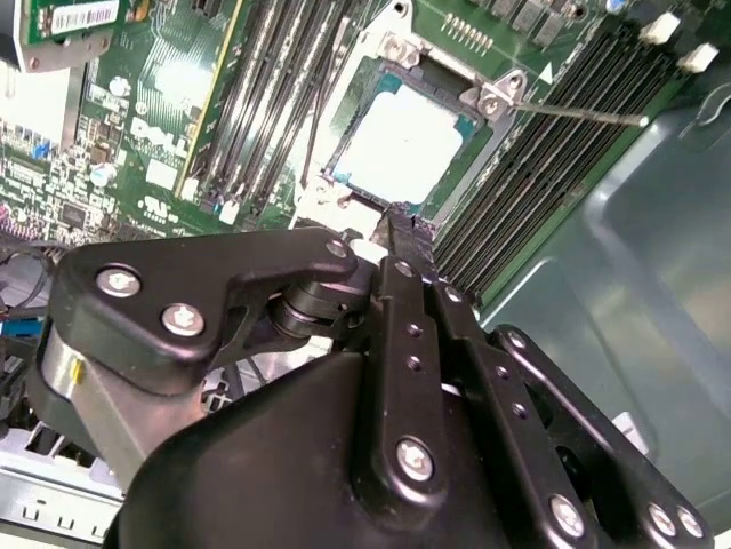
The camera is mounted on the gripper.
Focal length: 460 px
Give me the range from the camera to point <292, 175>. 21.6 cm.
Tell me how far it is between point <292, 175> and point <664, 114>. 16.7 cm.
Compute the depth of point <664, 114> in camera coordinates. 19.4 cm.
What is the distance between the camera and point <376, 118>? 19.2 cm.
